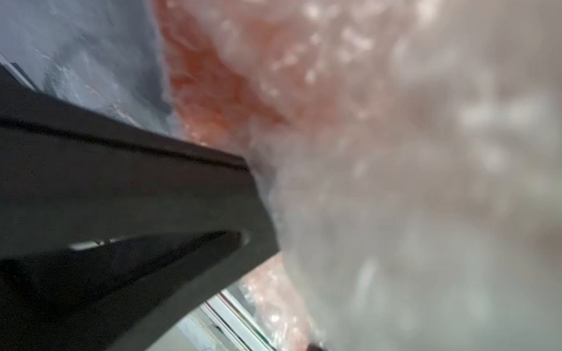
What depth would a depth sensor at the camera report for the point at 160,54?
0.101 m.
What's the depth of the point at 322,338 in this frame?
0.085 m.
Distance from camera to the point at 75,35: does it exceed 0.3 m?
No.
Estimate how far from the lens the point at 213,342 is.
0.216 m.
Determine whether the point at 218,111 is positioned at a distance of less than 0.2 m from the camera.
Yes.
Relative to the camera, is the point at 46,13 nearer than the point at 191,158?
No.
